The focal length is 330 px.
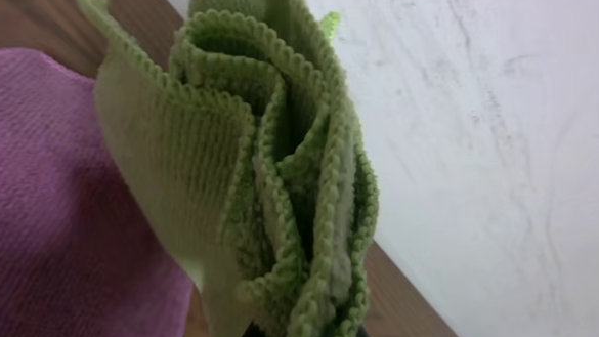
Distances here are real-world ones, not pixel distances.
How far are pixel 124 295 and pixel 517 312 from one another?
1.738 ft

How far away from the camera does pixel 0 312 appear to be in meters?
0.12

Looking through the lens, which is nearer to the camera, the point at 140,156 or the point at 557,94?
the point at 140,156

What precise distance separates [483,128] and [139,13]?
252 millimetres

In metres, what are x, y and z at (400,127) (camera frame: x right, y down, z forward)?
(0.086, -0.035, 0.281)

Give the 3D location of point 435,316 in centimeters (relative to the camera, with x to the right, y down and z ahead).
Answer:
(20.5, 22.3, 49.3)

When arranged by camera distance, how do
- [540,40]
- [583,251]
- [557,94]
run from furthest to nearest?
1. [583,251]
2. [557,94]
3. [540,40]

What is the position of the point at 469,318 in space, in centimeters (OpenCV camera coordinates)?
(27.4, 24.1, 52.5)

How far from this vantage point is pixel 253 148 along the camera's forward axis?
9.2 cm

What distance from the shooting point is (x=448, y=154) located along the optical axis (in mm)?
287

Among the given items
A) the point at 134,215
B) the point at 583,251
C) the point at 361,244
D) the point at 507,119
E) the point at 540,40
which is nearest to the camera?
the point at 361,244

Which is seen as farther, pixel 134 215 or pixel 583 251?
pixel 583 251

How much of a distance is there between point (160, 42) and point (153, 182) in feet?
0.39

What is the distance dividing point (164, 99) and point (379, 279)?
337mm

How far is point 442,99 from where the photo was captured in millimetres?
249

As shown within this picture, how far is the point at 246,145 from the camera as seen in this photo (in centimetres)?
9.1

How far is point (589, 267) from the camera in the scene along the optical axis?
0.34 meters

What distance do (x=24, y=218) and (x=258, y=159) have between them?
0.11m

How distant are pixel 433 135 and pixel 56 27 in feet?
0.85

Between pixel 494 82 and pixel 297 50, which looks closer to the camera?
pixel 297 50

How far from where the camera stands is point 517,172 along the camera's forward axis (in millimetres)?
279

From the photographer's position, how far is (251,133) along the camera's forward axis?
3.60 inches

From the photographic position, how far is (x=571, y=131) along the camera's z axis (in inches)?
9.32
